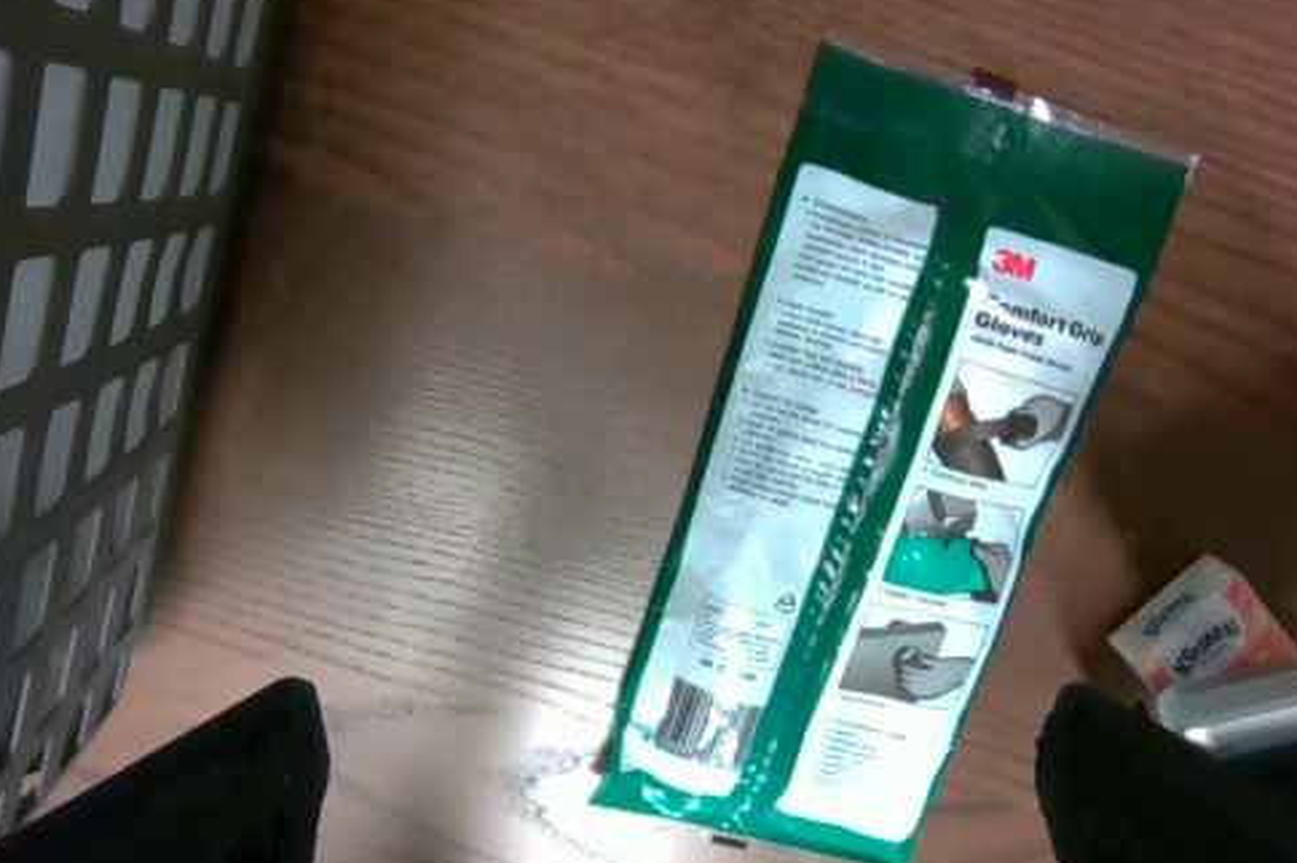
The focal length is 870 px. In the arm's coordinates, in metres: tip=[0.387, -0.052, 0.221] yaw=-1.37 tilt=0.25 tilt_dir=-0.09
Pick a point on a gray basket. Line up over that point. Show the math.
Gray basket: pixel (36, 62)
Going straight down, the gripper lands at: (627, 378)
Gap right in the image ≈ -0.104 m
Gap up in the image ≈ 0.080 m
Image right, in the arm's axes = (cos(yaw), sin(yaw)) = (cos(-1.37), sin(-1.37)) = (0.199, -0.980)
Image up, in the arm's axes = (-sin(yaw), cos(yaw)) = (0.980, 0.199)
Move = gap right × image right + gap up × image up = -0.104 × (0.199, -0.980) + 0.080 × (0.980, 0.199) = (0.058, 0.118) m
Goal = tip + move = (0.387, -0.052) + (0.058, 0.118) = (0.445, 0.066) m
Length of the move = √(0.058² + 0.118²) = 0.131 m
Lined up before the move (within 0.02 m)? 0.131 ≥ 0.02, so no
